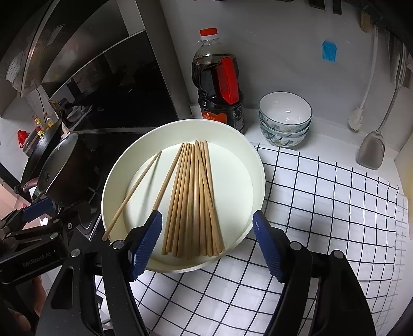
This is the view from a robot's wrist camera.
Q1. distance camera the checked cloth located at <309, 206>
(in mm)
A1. 251 mm

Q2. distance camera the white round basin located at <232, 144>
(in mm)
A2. 303 mm

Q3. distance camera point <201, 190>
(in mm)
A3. 281 mm

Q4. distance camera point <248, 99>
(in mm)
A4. 369 mm

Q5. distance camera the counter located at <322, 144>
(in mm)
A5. 324 mm

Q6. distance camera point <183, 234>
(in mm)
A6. 246 mm

